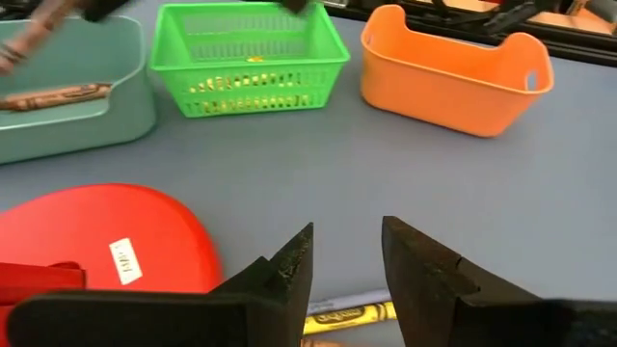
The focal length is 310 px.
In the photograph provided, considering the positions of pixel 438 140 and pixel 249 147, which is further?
pixel 438 140

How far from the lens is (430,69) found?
240mm

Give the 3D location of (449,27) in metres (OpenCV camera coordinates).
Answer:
(0.173, -0.186, 0.386)

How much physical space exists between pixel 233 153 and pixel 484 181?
200 mm

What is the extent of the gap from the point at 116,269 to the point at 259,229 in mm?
83

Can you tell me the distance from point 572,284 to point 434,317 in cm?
19.3

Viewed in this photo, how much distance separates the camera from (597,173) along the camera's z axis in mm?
259

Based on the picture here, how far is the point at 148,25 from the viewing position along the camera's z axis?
365 millimetres

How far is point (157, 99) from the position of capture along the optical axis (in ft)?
0.92

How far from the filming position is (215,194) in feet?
0.73

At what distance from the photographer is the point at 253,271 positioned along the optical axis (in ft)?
0.22

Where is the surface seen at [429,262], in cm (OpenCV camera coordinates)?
(2.7, 2.0, 7.1)

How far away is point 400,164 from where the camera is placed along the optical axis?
25.2cm

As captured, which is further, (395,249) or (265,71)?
(265,71)

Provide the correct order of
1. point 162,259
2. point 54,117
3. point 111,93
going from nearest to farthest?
point 162,259 → point 111,93 → point 54,117

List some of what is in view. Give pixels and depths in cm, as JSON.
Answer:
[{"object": "yellow crayon", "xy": [352, 313], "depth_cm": 17.0}]

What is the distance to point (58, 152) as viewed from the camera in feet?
0.75

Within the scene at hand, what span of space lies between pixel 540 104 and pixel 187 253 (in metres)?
0.35
